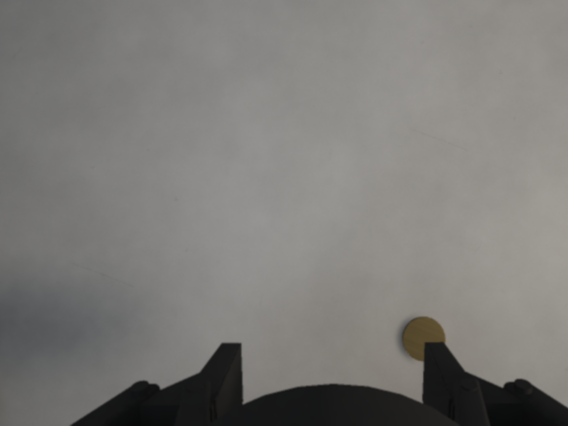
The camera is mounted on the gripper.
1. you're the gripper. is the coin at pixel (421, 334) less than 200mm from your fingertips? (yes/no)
yes
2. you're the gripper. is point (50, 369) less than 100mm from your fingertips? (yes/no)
no
